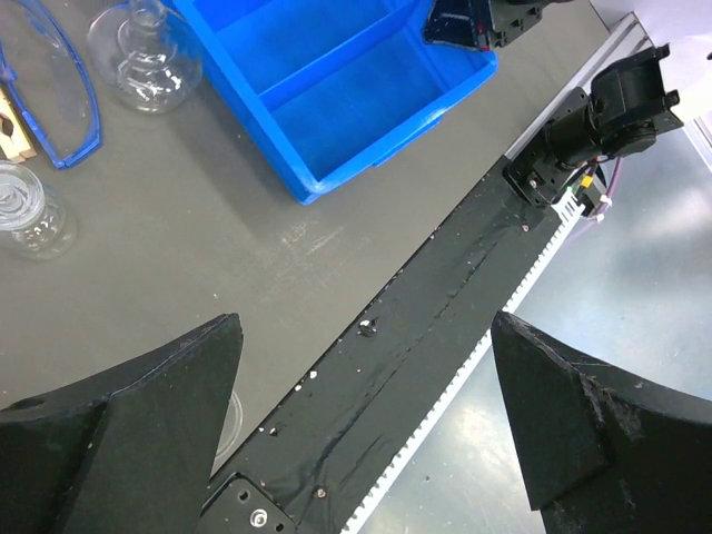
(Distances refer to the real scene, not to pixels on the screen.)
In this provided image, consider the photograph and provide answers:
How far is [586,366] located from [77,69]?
0.405 meters

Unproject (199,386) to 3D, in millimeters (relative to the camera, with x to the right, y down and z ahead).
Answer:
(-42, 31, 113)

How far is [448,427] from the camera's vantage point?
433 millimetres

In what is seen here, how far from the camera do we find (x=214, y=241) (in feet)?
1.191

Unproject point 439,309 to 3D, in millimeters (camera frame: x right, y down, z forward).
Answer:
(80, 43, 446)

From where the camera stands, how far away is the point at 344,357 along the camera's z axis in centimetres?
39.7

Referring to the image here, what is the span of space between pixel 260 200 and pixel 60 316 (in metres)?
0.176

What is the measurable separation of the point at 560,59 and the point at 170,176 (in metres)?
0.527

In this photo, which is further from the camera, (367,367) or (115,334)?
(367,367)

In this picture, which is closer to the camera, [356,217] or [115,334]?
[115,334]

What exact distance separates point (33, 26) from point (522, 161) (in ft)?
1.578

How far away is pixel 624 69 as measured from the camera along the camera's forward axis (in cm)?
42.1

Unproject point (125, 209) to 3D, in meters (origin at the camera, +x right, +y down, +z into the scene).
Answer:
(-0.185, -0.045, 0.338)

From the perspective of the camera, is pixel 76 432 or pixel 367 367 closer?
pixel 76 432

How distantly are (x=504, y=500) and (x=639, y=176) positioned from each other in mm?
482

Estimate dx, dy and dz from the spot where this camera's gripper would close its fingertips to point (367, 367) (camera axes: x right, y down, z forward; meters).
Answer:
(0.005, 0.074, 0.255)

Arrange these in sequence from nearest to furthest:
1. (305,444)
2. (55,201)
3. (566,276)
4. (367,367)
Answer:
(55,201) → (305,444) → (367,367) → (566,276)

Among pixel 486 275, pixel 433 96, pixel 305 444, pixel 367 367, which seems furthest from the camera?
pixel 486 275

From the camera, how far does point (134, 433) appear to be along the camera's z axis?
8.2 cm

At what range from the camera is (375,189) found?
43.6 cm

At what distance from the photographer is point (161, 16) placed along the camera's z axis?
0.344 meters

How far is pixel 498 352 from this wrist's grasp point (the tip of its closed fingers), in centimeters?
4.5

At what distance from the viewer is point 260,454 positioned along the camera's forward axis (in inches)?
13.98

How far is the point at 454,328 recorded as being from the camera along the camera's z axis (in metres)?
0.450

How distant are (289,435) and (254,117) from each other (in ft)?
0.846

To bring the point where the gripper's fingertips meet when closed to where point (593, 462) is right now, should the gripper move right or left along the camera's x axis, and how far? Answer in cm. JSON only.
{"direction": "right", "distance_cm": 4.3}

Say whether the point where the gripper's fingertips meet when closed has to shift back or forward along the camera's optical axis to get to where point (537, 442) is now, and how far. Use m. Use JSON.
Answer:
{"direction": "back", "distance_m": 0.041}
